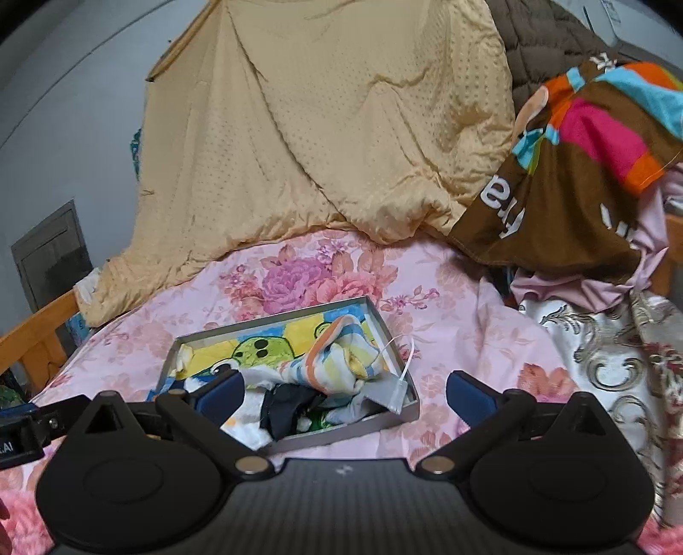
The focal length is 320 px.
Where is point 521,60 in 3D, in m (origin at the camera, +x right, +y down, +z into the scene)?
(0.351, -0.469, 0.425)

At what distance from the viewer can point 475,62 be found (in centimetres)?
46.2

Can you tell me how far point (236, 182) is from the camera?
72.6 cm

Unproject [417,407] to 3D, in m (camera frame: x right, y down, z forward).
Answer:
(0.079, 0.122, 0.329)

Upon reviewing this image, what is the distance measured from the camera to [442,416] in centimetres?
31.9

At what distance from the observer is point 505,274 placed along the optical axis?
1.640 ft

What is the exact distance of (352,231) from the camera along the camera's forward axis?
63.1 cm

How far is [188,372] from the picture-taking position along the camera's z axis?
0.47 metres

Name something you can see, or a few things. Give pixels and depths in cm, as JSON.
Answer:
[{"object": "striped cloth", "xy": [337, 363], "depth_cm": 31.3}, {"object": "brown patterned blanket", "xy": [568, 184], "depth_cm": 32.2}, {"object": "white tag", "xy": [397, 395], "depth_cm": 32.1}, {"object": "shallow grey box", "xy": [273, 319], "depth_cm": 53.3}]

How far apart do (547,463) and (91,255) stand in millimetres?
1745

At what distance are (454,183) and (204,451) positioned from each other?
0.61 metres

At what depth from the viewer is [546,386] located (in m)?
0.27

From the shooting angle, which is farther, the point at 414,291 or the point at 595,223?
the point at 414,291

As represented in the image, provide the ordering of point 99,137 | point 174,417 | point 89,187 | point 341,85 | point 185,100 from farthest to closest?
point 89,187
point 99,137
point 185,100
point 341,85
point 174,417

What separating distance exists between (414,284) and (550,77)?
50.6 cm

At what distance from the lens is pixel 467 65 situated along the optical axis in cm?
48.1

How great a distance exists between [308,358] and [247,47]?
1.00m

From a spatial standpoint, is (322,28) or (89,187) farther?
(89,187)
